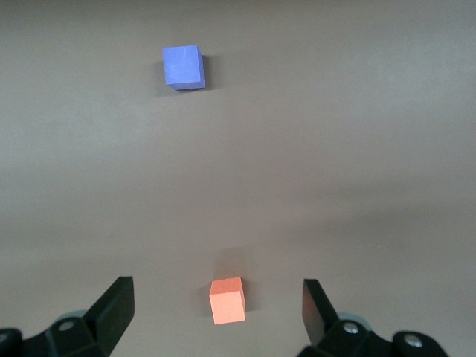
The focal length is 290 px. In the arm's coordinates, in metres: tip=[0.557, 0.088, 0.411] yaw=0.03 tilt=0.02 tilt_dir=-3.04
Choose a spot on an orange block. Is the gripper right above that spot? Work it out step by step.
Orange block: at (226, 299)
Spot straight below the gripper: (236, 185)
Error right in the image ≈ -0.020 m
Error up in the image ≈ -0.214 m
Image right, in the arm's axes = (cos(yaw), sin(yaw)) = (cos(0.03), sin(0.03)) = (1.000, 0.030)
Image up, in the arm's axes = (-sin(yaw), cos(yaw)) = (-0.030, 1.000)
Move = error right * image right + error up * image up = -0.020 * (1.000, 0.030) + (-0.214) * (-0.030, 1.000) = (-0.014, -0.215) m
Goal = tip + move = (0.557, 0.088) + (-0.014, -0.215) = (0.543, -0.127) m
Length of the move = sqrt((-0.014)^2 + (-0.215)^2) = 0.215 m
Lined up (within 0.02 m)? 0.215 >= 0.02, so no
